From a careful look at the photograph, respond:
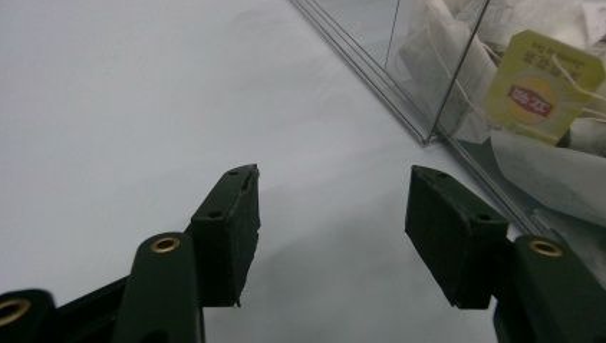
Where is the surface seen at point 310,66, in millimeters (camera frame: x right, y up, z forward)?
(5, 64, 189)

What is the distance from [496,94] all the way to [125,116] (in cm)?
17.3

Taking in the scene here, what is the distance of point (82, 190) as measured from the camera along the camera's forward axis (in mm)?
139

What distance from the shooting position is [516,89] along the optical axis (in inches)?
4.06

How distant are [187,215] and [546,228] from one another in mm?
138

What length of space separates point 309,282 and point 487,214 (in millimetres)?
67

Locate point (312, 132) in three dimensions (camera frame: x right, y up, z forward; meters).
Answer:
(0.005, 0.019, 0.157)

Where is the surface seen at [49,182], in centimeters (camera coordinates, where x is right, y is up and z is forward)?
(-11.6, -0.5, 14.2)

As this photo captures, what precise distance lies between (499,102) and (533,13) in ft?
0.10

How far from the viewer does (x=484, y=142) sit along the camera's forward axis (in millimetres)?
137

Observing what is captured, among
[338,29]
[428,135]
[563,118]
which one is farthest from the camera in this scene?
[338,29]

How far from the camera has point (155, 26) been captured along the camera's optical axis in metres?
0.22

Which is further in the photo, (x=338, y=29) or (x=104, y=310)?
(x=338, y=29)

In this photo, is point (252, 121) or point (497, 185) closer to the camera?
point (497, 185)

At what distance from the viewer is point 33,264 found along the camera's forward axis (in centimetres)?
11.9

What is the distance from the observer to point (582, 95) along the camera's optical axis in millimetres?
88

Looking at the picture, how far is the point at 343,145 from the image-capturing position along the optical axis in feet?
0.50

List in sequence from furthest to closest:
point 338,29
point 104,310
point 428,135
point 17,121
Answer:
point 338,29
point 17,121
point 428,135
point 104,310

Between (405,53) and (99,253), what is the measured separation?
15.8 cm

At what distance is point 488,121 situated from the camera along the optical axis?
117 mm

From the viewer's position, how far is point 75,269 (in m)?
0.12

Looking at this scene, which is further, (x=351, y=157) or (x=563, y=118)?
(x=351, y=157)

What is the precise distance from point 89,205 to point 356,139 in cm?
12.4
